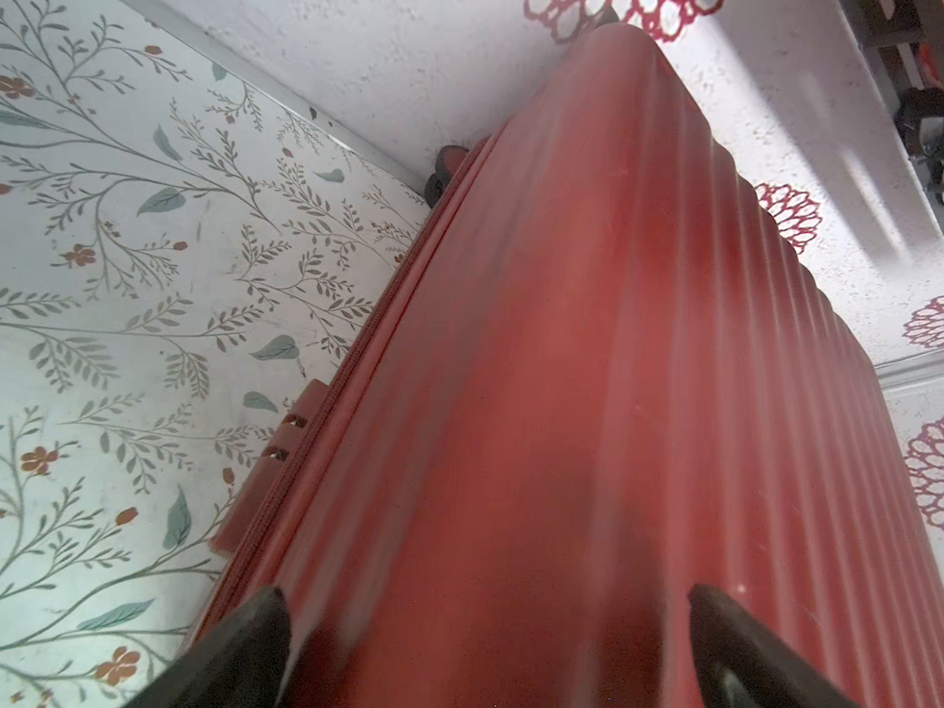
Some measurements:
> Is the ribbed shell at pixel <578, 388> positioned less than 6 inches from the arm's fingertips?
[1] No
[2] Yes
[2]
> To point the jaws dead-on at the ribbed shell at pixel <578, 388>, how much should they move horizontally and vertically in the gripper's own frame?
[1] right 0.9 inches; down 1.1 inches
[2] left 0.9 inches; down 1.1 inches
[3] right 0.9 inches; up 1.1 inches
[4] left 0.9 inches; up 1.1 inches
[3]
